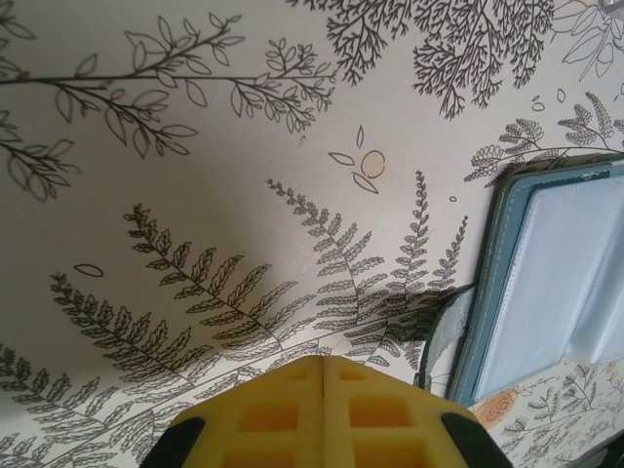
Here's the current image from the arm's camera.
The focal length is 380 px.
<question>How far is the spot at [373, 90] from where the picture was taken?</question>
<answer>Around 8.8 cm.</answer>
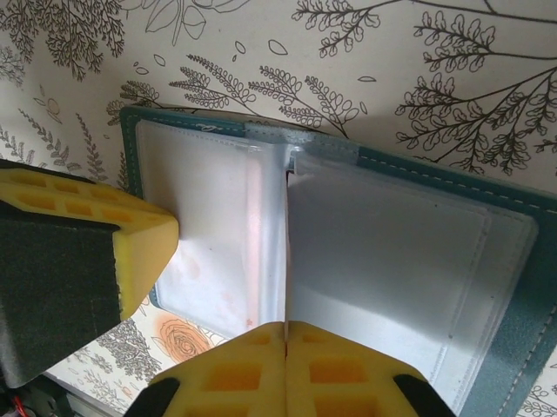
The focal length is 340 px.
<question>How far is the spot at [98, 245] from where the picture was taken?</question>
<answer>Around 10.1 cm.</answer>
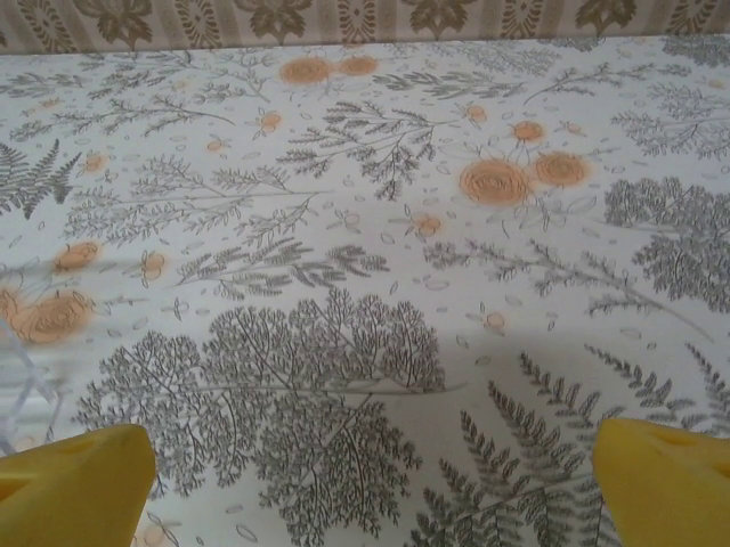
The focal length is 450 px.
<question>How far is the spot at [104, 362] from where the picture was taken?</question>
<answer>Around 19.9 cm.</answer>
